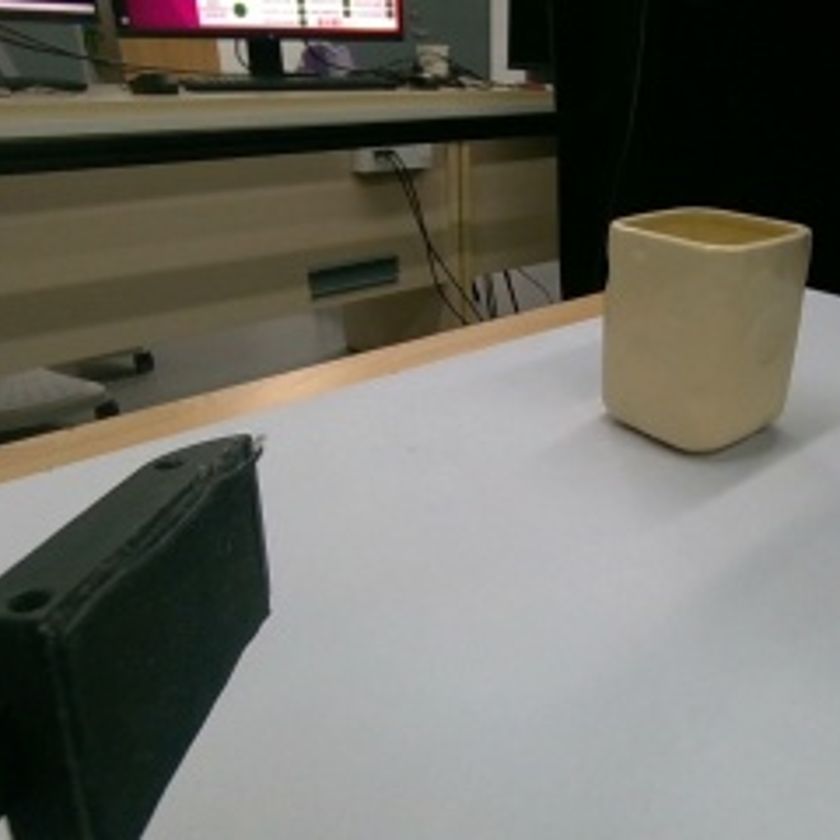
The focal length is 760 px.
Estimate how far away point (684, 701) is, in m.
0.243
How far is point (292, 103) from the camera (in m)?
1.404
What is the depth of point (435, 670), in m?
0.255
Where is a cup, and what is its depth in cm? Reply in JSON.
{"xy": [701, 323], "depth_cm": 35.8}
